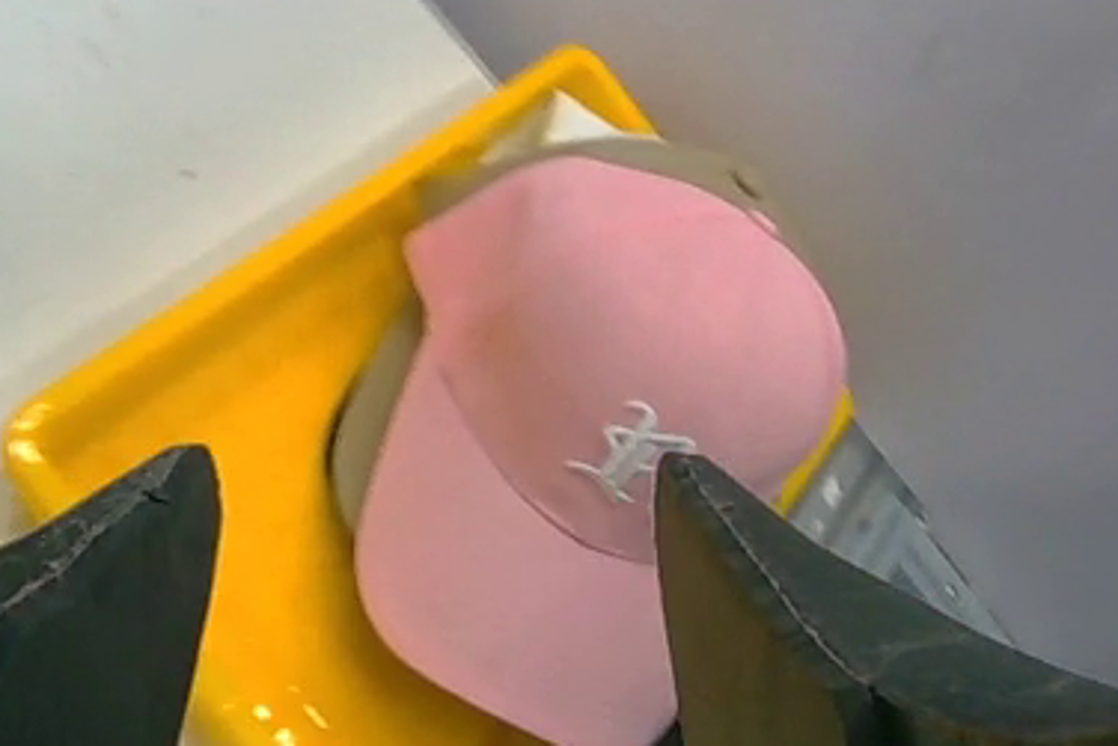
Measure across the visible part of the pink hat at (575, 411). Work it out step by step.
Actual span ≈ 21.7 cm
Opposite edges: (433, 678), (696, 185)
Apparent span = √((696 - 433)² + (678 - 185)²) = 559 px
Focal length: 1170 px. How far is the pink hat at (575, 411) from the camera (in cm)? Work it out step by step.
Distance from the camera = focal length · actual span / apparent span = 1170 · 21.7 / 559 = 45.4 cm
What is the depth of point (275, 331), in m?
0.52
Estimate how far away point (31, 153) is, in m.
0.49
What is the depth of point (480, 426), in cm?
47.5
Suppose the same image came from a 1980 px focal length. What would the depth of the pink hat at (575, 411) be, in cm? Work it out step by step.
Distance from the camera = focal length · actual span / apparent span = 1980 · 21.7 / 559 = 76.9 cm
